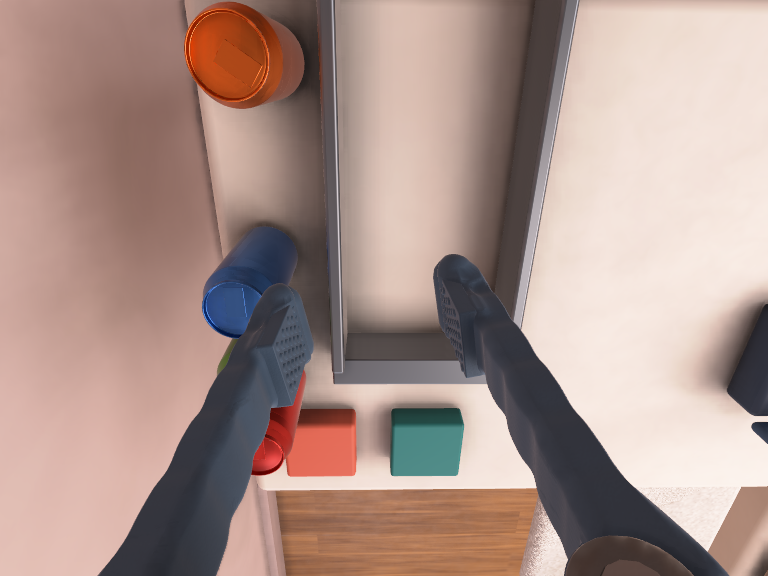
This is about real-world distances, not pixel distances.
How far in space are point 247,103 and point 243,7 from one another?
4.9 cm

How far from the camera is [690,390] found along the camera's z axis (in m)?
0.509

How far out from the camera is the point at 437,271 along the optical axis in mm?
163

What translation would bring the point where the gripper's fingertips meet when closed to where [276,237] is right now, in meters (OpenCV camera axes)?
(-0.088, -0.052, 0.208)

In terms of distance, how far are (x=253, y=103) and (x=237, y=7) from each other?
0.049 m

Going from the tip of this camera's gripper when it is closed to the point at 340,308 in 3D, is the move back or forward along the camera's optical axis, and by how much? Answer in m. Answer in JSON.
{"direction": "forward", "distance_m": 0.207}

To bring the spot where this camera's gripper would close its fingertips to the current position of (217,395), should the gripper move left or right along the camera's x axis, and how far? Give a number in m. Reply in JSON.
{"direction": "left", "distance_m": 0.041}

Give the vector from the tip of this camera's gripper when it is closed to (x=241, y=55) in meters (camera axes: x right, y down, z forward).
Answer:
(-0.074, -0.137, 0.070)

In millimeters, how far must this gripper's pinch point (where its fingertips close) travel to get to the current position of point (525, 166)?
240

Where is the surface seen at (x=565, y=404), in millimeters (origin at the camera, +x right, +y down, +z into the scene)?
(40, 26, 98)

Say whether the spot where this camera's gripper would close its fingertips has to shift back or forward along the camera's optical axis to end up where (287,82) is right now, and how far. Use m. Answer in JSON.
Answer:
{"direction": "forward", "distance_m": 0.115}

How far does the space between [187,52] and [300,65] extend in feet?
0.323

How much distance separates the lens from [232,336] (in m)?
0.325

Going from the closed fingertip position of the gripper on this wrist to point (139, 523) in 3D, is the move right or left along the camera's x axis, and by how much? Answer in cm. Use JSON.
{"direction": "left", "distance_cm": 4.3}

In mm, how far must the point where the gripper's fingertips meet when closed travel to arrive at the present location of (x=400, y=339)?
280

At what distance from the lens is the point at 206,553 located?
0.094 metres

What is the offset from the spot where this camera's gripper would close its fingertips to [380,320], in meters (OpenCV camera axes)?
(0.001, 0.026, 0.282)

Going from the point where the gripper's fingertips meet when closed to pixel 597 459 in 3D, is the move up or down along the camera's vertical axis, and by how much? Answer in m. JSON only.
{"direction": "down", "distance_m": 0.024}

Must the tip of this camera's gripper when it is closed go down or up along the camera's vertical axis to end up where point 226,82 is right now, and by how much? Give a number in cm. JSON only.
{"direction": "up", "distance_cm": 12.5}

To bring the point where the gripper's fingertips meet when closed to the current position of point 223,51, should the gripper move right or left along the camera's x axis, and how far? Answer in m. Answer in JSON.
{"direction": "left", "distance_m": 0.084}
